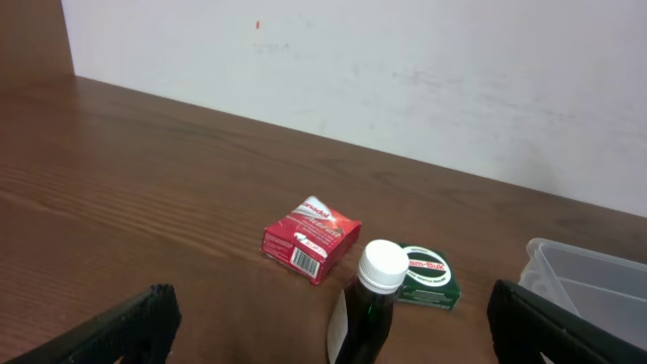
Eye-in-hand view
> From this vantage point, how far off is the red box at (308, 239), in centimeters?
In camera coordinates, the red box at (308, 239) has a depth of 31.8 centimeters.
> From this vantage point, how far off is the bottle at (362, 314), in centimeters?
In camera coordinates, the bottle at (362, 314) has a depth of 21.4 centimeters.
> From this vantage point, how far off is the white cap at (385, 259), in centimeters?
In camera coordinates, the white cap at (385, 259) has a depth of 20.4 centimeters.
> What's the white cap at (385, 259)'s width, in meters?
The white cap at (385, 259) is roughly 0.028 meters across.
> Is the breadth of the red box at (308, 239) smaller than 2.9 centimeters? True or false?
False.
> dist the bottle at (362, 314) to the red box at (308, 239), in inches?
Taking depth into account, the bottle at (362, 314) and the red box at (308, 239) are 4.6 inches apart.
